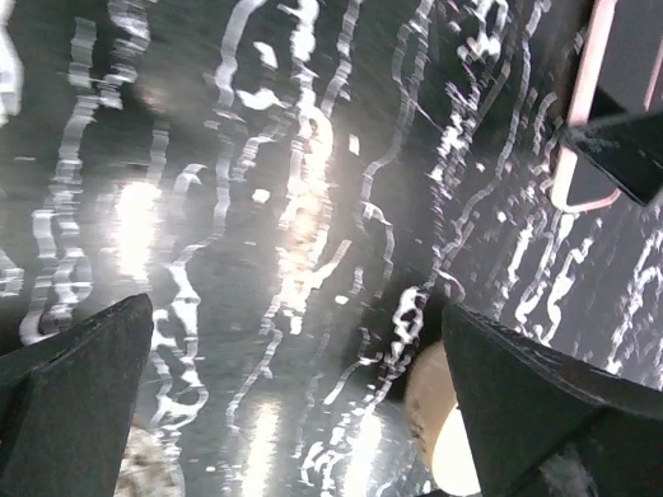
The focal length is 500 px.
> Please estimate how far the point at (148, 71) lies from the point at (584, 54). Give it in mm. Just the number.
283
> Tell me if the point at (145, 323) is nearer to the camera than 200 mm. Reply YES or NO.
YES.
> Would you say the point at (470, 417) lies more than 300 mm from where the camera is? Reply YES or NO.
NO.
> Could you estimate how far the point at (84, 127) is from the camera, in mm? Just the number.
199
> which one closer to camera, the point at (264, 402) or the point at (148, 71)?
point at (148, 71)
